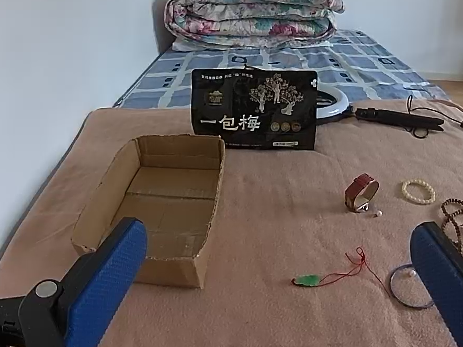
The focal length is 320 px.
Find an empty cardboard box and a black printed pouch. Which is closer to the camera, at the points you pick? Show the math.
Empty cardboard box: at (165, 204), depth ~ 46.6 cm
Black printed pouch: at (255, 110), depth ~ 59.9 cm
Compare the depths: 46.6 < 59.9
Answer: empty cardboard box
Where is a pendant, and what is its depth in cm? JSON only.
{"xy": [308, 279], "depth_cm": 35.7}
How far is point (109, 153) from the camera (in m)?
0.589
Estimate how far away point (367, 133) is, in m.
0.678
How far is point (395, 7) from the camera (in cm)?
175.4
